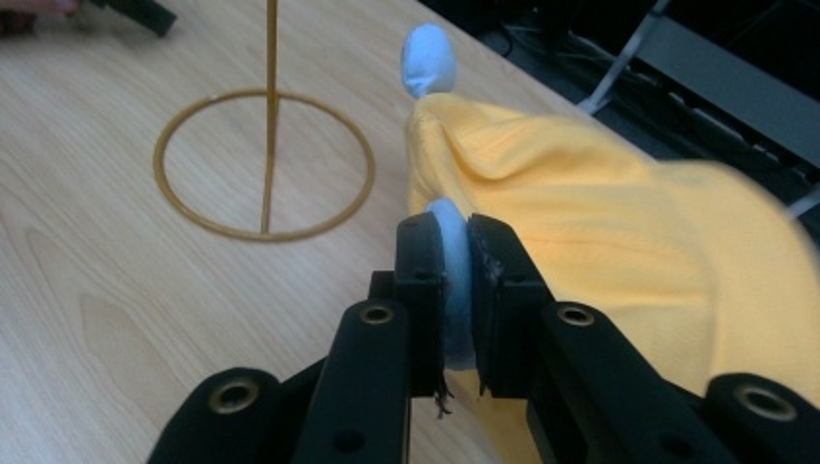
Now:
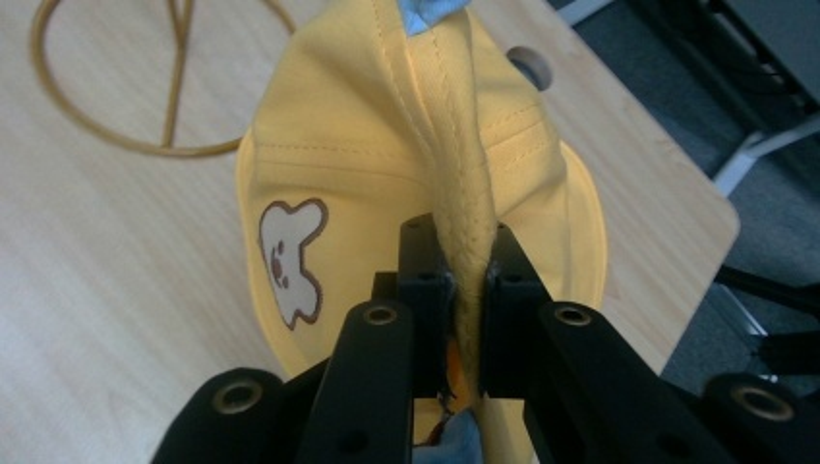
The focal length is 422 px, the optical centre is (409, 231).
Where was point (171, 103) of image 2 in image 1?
[264, 198]
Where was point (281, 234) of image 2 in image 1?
hidden
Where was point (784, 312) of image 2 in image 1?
out of view
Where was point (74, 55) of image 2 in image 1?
[185, 167]
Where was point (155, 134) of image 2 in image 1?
[254, 224]
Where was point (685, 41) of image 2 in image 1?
[674, 134]
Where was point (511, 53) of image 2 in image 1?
hidden
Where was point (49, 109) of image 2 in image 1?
[166, 210]
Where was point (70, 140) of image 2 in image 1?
[183, 234]
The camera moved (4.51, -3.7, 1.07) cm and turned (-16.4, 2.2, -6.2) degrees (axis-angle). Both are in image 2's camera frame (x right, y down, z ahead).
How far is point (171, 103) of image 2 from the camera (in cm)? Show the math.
Same point in image 1: (264, 198)
Lens distortion: small
Without the rotation = (264, 198) rotated by (16.4, -2.2, 6.2) degrees = (246, 50)
Disparity in x = 246 − 171 = 75 px
Pixels from centre = 246 − 409 = -163 px
Depth = (focal length × move right − pixels from centre × move ahead) ÷ disparity = (422 × 4.51 − (-163) × 1.07) ÷ 75 = (1903.22 − (-174.41)) ÷ 75 = 2077.63 ÷ 75 = 27.7 cm
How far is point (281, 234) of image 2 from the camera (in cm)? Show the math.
Same point in image 1: hidden, so can't triangulate
Depth by eye ≈ 14.7 cm
